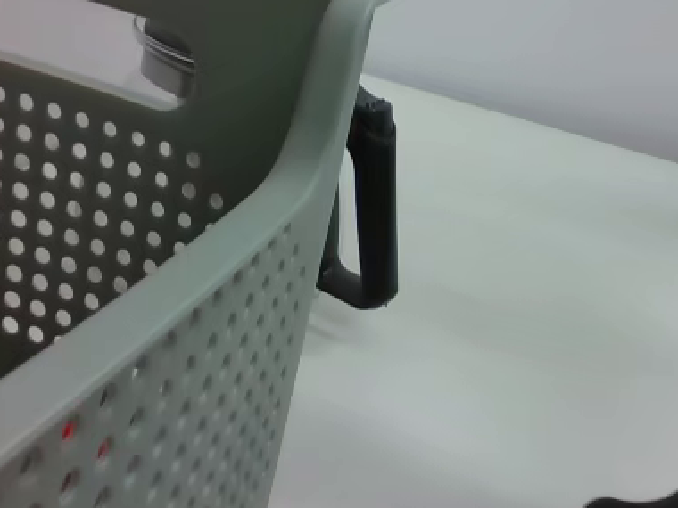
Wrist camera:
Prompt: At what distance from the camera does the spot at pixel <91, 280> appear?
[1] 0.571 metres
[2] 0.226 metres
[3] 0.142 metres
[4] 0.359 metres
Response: 4

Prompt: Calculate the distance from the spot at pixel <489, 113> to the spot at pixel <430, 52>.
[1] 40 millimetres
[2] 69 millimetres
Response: 2

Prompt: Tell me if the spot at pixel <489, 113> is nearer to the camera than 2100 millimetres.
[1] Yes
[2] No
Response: 1

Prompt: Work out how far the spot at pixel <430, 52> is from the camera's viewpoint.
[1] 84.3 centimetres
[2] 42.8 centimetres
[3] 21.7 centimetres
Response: 1

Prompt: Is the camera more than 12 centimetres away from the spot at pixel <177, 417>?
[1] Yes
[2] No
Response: 1

